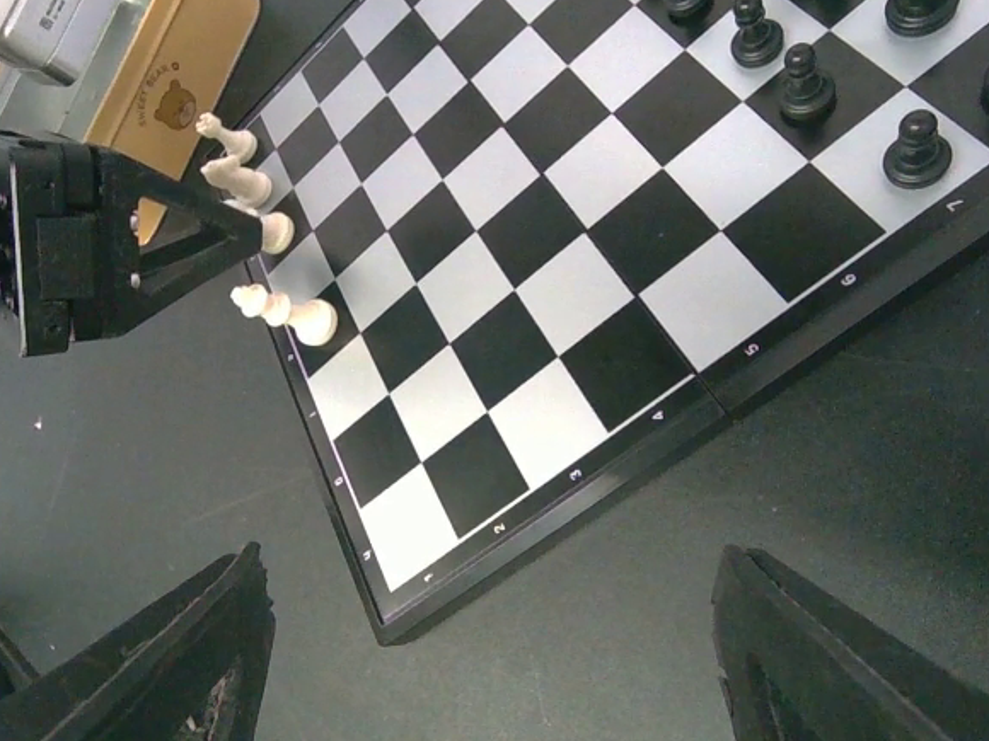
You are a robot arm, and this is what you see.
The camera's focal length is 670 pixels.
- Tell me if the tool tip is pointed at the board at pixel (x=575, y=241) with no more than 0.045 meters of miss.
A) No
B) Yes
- B
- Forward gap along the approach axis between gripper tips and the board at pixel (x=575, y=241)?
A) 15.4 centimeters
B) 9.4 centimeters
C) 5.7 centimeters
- A
